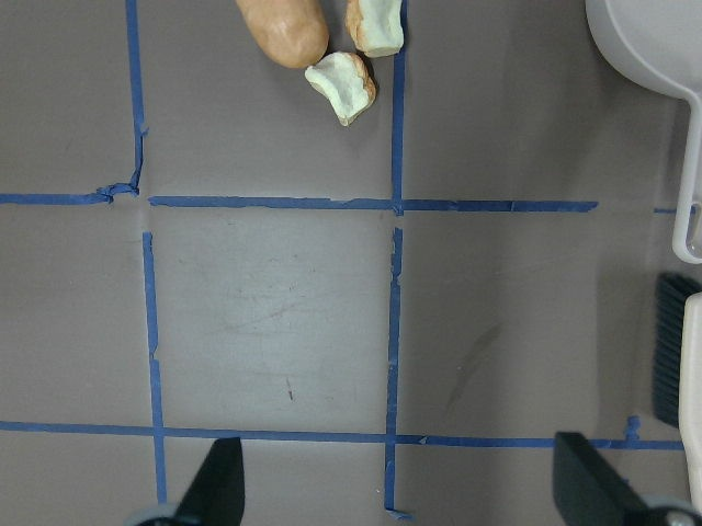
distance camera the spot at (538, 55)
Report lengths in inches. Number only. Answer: 17.7
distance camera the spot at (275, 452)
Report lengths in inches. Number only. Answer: 20.8
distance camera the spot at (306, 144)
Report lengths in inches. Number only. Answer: 18.5
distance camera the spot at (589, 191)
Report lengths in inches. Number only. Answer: 18.5
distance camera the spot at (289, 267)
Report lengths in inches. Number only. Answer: 19.3
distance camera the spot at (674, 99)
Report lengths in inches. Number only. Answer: 17.8
